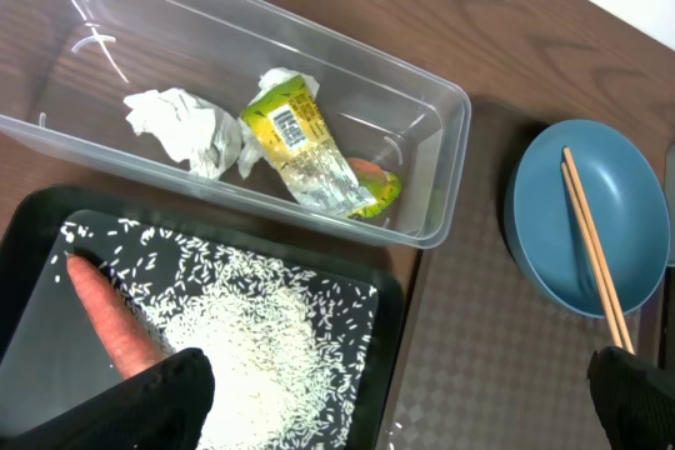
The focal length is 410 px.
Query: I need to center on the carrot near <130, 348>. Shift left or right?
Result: Left
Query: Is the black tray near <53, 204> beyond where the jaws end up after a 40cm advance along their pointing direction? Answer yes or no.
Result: No
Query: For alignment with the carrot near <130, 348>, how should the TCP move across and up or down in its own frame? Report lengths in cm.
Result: Left by 18.4cm, down by 12.5cm
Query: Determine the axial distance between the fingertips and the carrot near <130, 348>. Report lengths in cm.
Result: Around 14.0cm
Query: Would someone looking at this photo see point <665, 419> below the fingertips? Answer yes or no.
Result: Yes
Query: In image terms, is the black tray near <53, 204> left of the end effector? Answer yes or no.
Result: Yes
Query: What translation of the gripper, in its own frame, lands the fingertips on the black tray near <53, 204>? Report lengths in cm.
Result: Left by 25.2cm, down by 4.3cm, forward by 19.8cm
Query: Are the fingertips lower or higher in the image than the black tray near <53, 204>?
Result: Lower
